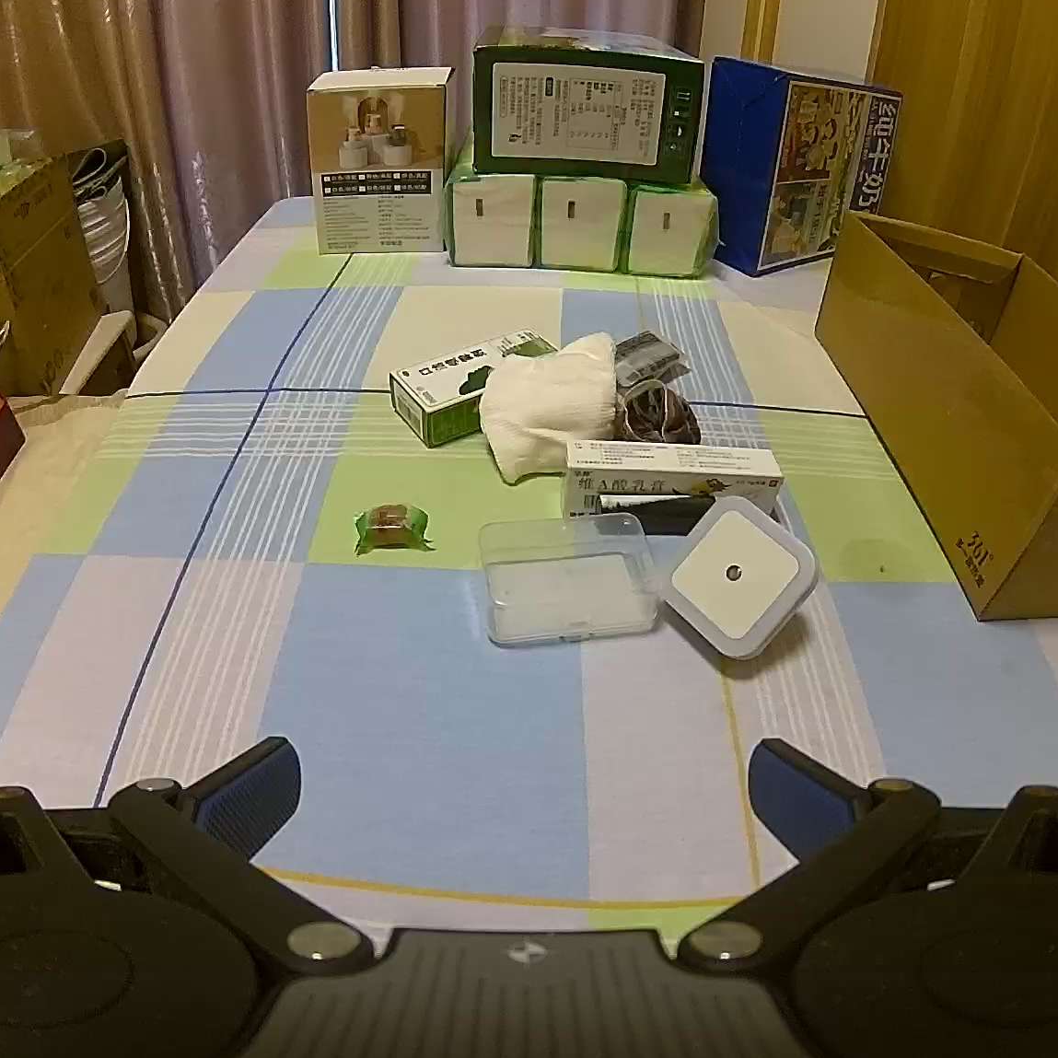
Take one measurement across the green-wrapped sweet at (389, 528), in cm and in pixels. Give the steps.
True size ≈ 4.0 cm
Edge pixels: (356, 531), (427, 526)
Apparent size = √((427 − 356)² + (531 − 526)²) = 71 px
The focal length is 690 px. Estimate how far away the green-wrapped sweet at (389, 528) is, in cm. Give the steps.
Distance = focal length × true size ÷ apparent size = 690 × 4.0 ÷ 71 = 38.9 cm
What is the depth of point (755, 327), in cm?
57.0
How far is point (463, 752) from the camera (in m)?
0.293
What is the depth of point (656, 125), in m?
0.511
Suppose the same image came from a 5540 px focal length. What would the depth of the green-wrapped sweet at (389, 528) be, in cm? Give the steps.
Distance = focal length × true size ÷ apparent size = 5540 × 4.0 ÷ 71 = 312.1 cm
